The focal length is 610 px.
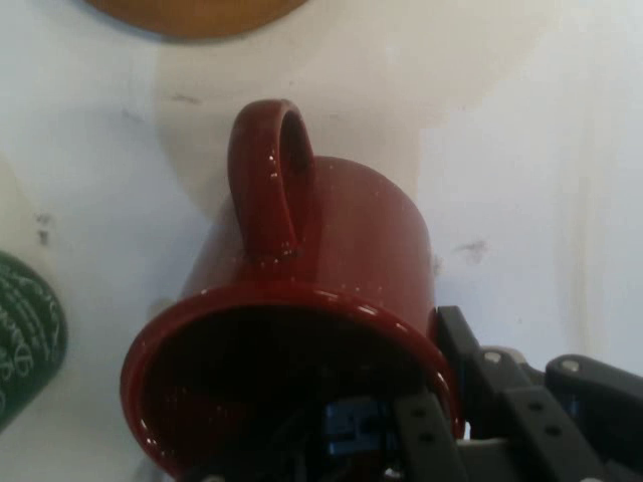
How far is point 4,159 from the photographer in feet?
0.87

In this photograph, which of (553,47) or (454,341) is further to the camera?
(553,47)

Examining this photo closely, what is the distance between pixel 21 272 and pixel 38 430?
8.8 cm

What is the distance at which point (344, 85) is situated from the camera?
24.8 cm

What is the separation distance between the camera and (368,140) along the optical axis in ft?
0.83

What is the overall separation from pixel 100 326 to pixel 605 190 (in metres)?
0.23

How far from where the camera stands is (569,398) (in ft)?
0.45

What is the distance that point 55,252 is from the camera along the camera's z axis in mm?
277

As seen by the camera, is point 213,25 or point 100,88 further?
point 100,88

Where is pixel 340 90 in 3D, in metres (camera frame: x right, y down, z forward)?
(0.007, -0.061, 0.249)

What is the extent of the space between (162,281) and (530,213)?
16.6 centimetres

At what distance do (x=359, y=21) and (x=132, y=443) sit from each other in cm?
22.7

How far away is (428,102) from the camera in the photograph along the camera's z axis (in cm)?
24.9

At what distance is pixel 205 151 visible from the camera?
25.9cm

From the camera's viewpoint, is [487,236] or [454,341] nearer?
[454,341]

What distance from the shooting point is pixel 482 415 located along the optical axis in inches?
5.18

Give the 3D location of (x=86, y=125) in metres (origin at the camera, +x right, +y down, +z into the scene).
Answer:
(-0.099, -0.048, 0.259)
